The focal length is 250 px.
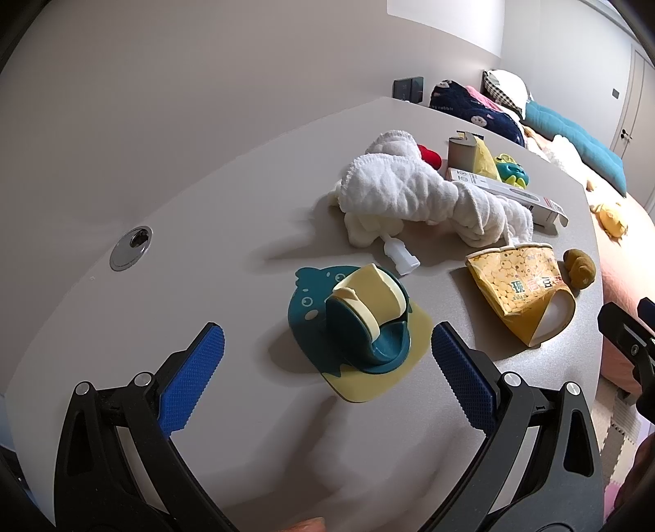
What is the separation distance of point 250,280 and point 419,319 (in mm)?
128

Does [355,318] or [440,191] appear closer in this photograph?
[355,318]

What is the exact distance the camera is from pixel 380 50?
39.7 cm

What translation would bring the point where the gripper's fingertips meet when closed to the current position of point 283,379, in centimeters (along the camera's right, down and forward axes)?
(-2.8, 3.9, 1.1)

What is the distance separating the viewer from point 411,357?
5.77 inches

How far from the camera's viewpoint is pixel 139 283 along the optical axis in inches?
7.48

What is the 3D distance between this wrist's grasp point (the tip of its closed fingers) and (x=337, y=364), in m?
0.034

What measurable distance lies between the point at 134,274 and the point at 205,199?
0.118 metres

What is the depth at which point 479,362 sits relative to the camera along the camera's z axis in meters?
0.074

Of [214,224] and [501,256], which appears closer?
[501,256]

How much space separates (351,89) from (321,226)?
36.5cm

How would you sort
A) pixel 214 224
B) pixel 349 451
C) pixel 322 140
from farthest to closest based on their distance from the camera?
pixel 322 140, pixel 214 224, pixel 349 451

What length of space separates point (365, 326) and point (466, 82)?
4.679 ft

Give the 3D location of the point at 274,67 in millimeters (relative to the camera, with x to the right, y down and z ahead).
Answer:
(-77, -272, 273)

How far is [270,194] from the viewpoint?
25.7cm

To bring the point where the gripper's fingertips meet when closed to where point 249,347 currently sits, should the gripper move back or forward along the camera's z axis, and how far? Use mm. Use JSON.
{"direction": "forward", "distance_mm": 24}

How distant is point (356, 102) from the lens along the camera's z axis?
0.448 meters

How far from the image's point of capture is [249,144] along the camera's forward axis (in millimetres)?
324

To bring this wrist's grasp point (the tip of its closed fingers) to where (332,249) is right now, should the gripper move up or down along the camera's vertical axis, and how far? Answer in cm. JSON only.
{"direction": "up", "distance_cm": 4.4}

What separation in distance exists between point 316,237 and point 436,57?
2.721 ft

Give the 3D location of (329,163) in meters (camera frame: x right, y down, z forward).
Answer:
(0.001, -0.119, 0.292)

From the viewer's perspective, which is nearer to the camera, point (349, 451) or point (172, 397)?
point (172, 397)

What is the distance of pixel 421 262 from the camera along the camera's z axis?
19.3 centimetres

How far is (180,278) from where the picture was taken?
0.631 feet

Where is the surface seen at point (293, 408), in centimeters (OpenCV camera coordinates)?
(-2.1, 8.7, 13.0)

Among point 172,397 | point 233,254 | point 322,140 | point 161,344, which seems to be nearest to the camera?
point 172,397

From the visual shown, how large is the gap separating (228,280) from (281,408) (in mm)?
107
